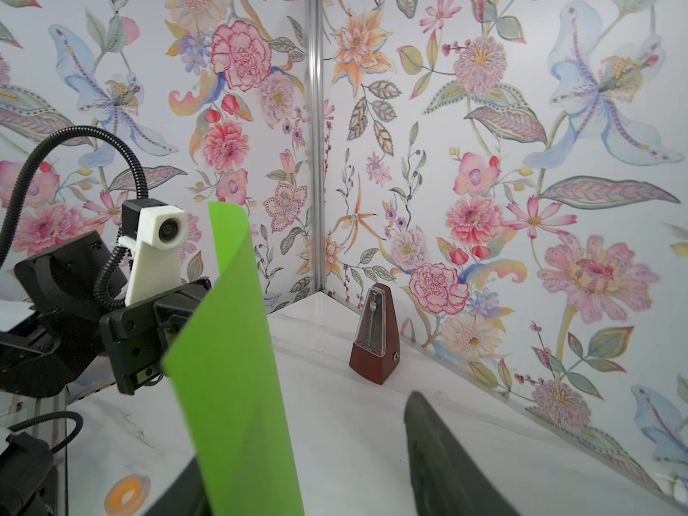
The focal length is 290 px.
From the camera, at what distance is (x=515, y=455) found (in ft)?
1.784

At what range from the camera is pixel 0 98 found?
1.482 feet

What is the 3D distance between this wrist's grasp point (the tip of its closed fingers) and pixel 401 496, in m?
0.496

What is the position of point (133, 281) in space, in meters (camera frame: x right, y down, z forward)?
(-0.177, 0.018, 0.232)

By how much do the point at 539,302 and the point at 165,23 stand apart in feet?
3.102

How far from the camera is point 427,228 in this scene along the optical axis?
734 mm

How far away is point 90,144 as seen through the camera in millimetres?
550

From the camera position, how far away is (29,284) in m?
0.235

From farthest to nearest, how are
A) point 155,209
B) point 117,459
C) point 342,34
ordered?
point 342,34 → point 117,459 → point 155,209

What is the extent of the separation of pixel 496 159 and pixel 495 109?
0.088m

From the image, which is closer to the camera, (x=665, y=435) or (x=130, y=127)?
(x=665, y=435)

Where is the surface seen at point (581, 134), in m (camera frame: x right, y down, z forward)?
(0.385, -0.189, 0.482)

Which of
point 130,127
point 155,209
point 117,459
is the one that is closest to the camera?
point 155,209

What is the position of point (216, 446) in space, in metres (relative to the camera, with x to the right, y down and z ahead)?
(-0.026, 0.036, 0.059)

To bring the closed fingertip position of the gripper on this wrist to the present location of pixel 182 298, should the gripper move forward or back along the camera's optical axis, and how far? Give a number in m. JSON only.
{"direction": "forward", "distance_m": 0.150}

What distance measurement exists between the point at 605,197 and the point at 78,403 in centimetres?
106.0

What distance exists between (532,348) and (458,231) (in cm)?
26.8

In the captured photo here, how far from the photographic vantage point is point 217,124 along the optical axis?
27.73 inches

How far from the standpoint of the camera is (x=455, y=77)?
1.939 ft

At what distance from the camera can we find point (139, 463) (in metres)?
0.498

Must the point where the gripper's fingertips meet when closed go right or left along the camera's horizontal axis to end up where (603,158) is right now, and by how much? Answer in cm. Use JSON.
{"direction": "right", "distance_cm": 41.5}

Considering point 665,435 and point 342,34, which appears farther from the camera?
point 342,34

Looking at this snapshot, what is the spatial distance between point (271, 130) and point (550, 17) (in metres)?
0.642

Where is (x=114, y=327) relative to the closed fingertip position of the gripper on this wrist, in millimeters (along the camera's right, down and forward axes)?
(-174, 5, 122)

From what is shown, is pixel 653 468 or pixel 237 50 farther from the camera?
pixel 237 50

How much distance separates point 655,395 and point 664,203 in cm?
29.6

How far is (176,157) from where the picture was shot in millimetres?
664
